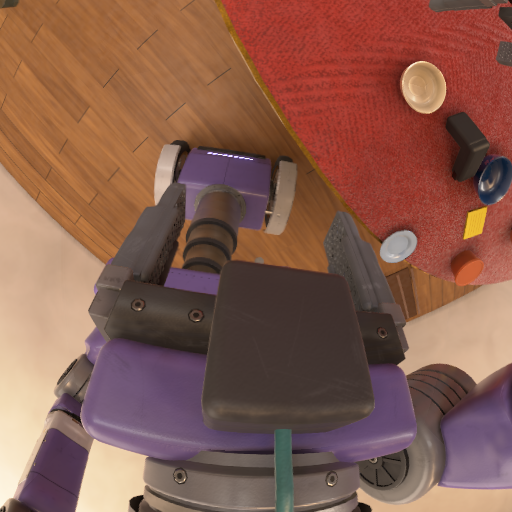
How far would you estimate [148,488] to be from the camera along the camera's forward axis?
4.0cm

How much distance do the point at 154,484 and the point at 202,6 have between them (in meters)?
1.251

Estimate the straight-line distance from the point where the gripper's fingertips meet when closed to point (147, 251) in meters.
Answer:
0.080

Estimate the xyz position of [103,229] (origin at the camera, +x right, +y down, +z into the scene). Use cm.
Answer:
(-102.7, -17.8, 145.3)

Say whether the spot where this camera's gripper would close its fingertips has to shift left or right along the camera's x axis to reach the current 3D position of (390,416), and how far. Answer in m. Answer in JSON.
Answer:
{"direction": "right", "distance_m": 0.035}

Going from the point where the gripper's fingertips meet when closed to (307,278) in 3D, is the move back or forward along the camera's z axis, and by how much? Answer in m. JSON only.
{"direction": "back", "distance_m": 0.100}

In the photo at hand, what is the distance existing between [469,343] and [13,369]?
3377 millimetres

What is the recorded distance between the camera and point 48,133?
0.965 m

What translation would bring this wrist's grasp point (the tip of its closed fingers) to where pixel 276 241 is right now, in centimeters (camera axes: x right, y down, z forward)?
(12.1, -6.1, 133.9)

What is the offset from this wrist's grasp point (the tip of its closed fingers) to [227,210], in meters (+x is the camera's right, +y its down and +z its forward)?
(-0.093, -0.118, 0.622)

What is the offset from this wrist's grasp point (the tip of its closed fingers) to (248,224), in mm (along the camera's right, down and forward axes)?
(-32, -96, 807)

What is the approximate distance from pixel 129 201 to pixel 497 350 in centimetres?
310.4

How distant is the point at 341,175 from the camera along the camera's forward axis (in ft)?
1.382

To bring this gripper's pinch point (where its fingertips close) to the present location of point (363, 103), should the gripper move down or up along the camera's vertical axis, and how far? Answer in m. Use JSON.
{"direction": "up", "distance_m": 0.222}

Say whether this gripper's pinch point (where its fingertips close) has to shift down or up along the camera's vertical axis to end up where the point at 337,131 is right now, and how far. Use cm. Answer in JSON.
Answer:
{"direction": "up", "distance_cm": 18.2}

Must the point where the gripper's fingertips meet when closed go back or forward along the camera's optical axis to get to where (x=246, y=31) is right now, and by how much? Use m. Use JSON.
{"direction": "forward", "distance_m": 0.104}

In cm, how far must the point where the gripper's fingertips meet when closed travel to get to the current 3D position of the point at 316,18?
34.3

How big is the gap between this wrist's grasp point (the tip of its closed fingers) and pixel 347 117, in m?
0.314

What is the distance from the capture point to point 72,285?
1372mm

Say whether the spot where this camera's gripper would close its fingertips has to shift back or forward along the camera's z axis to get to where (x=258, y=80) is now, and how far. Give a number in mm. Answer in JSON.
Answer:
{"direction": "forward", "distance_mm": 175}
